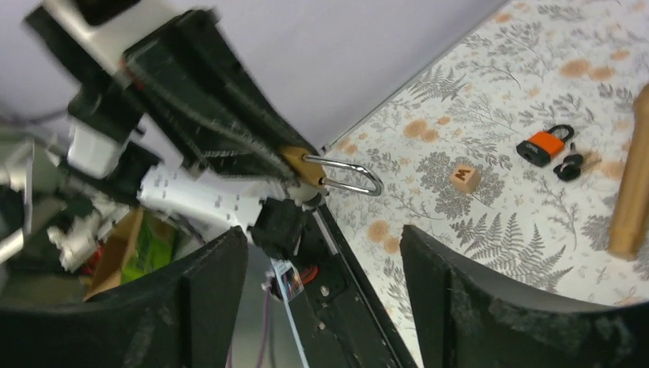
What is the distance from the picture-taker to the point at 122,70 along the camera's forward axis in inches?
8.35

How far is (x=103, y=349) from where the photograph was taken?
5.4 cm

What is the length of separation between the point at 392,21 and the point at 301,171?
0.66 metres

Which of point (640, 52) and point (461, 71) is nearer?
point (640, 52)

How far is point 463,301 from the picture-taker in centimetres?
7.8

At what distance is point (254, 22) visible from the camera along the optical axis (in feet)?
2.20

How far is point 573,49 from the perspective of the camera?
56.6cm

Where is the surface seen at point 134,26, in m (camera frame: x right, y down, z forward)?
(-0.117, -0.097, 0.213)

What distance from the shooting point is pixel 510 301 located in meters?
0.07

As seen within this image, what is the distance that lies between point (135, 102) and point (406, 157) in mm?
497

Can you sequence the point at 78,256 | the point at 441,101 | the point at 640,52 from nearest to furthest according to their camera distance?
the point at 640,52 < the point at 441,101 < the point at 78,256

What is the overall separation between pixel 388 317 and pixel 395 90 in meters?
0.53

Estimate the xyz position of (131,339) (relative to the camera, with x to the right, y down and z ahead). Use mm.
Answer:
(-34, 27, 60)

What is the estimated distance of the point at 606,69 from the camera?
512 mm

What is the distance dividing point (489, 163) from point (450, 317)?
0.51 metres

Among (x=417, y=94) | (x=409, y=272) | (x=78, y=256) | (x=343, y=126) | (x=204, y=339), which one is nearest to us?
(x=204, y=339)

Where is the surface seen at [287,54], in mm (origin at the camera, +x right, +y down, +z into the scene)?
(-77, -270, 722)

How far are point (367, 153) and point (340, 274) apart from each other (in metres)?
0.26

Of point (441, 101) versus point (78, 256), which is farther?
point (78, 256)

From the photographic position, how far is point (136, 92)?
8.68 inches

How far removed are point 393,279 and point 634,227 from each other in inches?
11.40

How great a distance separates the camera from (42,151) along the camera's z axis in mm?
643
